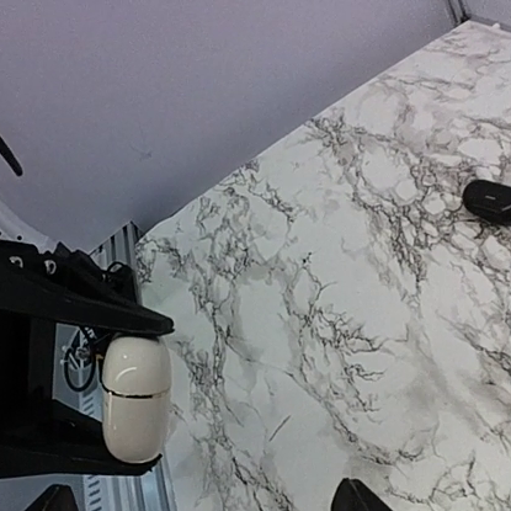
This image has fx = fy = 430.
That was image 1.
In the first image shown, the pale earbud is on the left.
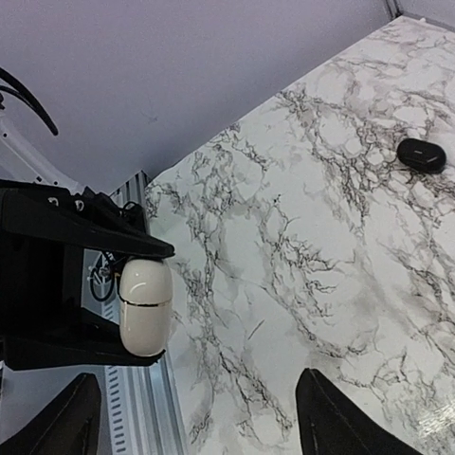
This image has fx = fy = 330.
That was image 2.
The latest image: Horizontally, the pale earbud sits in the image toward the left.
